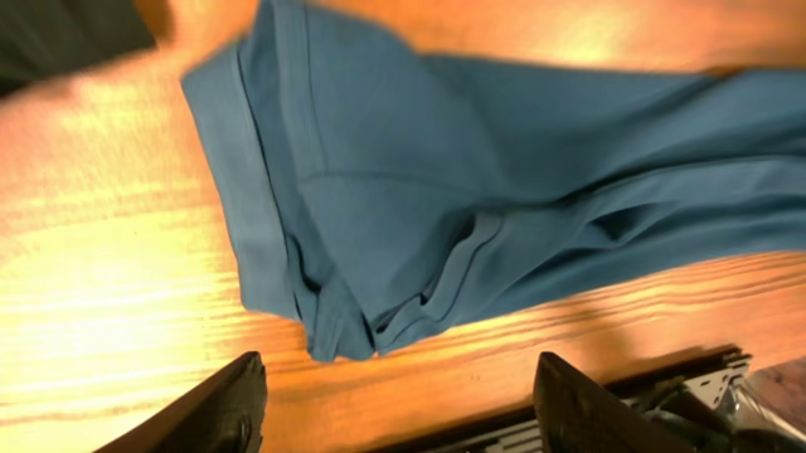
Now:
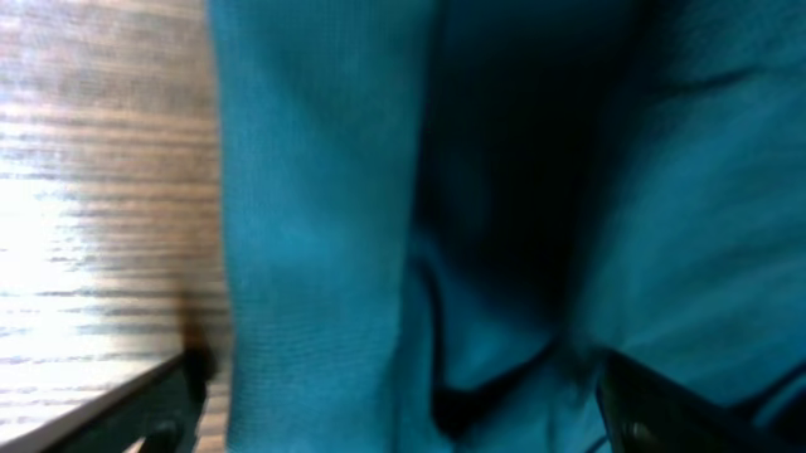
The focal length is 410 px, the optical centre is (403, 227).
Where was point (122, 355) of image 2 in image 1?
[208, 283]
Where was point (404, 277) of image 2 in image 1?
[285, 239]
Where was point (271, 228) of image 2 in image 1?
[242, 231]
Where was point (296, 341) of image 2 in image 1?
[256, 263]
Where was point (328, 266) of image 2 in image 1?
[260, 238]
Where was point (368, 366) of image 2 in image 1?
[280, 269]
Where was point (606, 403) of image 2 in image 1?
on the gripper
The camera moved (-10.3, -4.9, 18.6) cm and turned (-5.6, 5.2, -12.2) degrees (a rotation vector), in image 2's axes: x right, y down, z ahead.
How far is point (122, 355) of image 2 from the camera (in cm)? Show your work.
In image 1: (208, 283)
Lens distortion: small
With the camera's turn undone = (208, 283) rotated by (5.6, -5.2, 12.2) degrees = (158, 196)
Shift in y = 196 − 355 = -159 px
Pixels from centre = 196 − 227 = -31 px
Depth = (focal length × move down − pixels from centre × move ahead) ÷ shift = (410 × (-4.9) − (-31) × 18.6) ÷ (-159) = (-2009 − (-576.6)) ÷ (-159) = -1432.4 ÷ (-159) = 9.0 cm
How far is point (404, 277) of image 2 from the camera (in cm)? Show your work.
In image 1: (285, 239)
Lens distortion: small
With the camera's turn undone = (285, 239) rotated by (5.6, -5.2, 12.2) degrees = (248, 169)
Shift in x = 248 − 404 = -156 px
Pixels from centre = 248 − 403 = -155 px
Depth = (focal length × move right − pixels from centre × move ahead) ÷ shift = (410 × (-10.3) − (-155) × 18.6) ÷ (-156) = (-4223 − (-2883)) ÷ (-156) = -1340 ÷ (-156) = 8.6 cm
